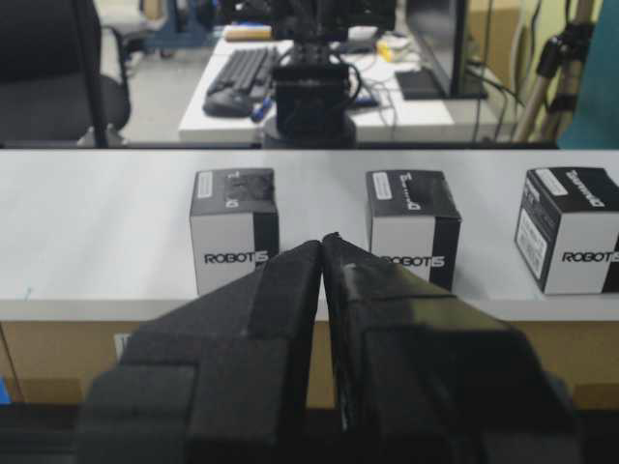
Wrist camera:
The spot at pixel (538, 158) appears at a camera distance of 0.55 m.
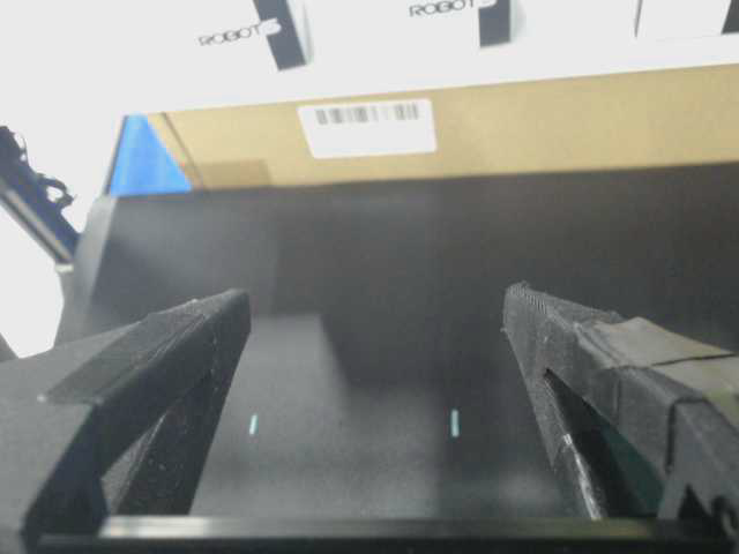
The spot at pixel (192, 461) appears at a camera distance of 0.13 m.
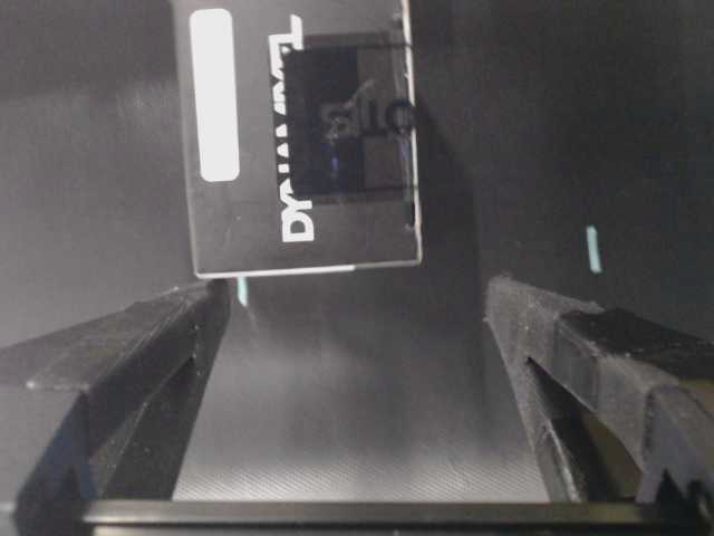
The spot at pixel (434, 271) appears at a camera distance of 0.21 m.
